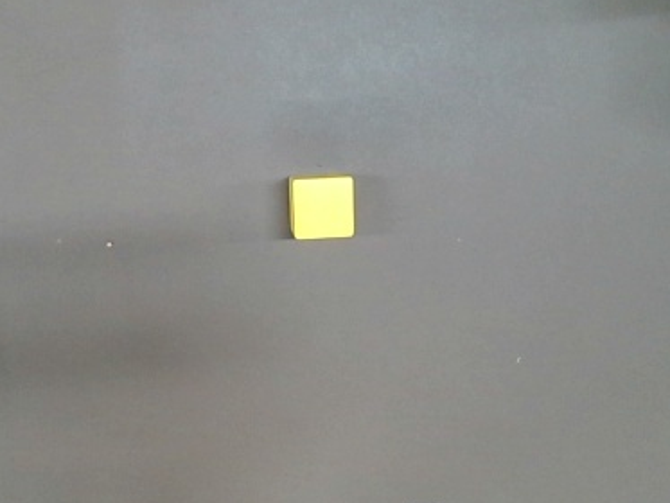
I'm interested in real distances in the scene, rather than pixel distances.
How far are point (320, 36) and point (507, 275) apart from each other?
0.271 m

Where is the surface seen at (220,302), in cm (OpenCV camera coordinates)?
(-10.6, 4.7, 62.8)

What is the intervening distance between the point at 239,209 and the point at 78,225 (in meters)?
0.146

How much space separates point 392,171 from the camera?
62.6 cm

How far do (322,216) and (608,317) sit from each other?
294mm

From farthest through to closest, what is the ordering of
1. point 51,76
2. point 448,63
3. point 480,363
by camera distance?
point 480,363, point 448,63, point 51,76

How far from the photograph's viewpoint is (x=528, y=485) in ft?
2.287

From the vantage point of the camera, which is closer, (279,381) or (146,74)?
(146,74)

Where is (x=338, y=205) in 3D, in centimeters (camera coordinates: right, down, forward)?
(0.2, -3.7, 57.6)

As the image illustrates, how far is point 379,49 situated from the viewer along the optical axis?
606 millimetres

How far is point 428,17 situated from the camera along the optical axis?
1.990ft

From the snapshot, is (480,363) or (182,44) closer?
(182,44)

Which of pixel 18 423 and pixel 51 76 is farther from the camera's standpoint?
pixel 18 423

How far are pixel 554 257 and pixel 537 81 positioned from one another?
15.7 cm

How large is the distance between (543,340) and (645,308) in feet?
0.321

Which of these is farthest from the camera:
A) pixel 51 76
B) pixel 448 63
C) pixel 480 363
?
pixel 480 363

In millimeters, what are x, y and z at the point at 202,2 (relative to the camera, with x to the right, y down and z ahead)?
(-112, -210, 581)

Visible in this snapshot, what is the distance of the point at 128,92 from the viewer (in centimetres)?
58.6

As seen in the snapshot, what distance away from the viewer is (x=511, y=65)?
623 mm

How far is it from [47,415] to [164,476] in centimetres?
12.6

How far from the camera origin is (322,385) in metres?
0.654

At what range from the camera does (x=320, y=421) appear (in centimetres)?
66.0

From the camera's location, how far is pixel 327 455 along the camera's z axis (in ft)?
2.188
